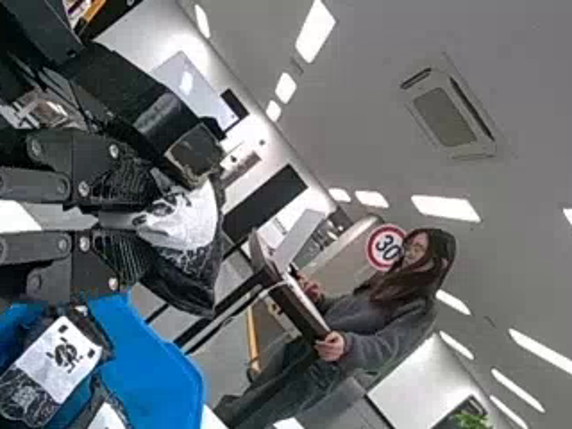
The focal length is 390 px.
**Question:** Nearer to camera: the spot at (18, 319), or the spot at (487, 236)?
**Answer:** the spot at (18, 319)

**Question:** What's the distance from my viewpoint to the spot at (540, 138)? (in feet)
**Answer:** about 8.4ft

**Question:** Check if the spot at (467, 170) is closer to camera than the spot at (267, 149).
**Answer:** yep

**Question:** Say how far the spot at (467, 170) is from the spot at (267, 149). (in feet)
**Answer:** about 14.9ft

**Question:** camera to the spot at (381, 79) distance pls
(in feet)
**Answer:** about 12.1ft

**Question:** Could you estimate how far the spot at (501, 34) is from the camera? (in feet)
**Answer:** about 7.6ft

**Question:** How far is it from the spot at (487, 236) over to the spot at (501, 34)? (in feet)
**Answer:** about 7.3ft

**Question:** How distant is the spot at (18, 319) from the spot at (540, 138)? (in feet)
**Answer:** about 9.8ft

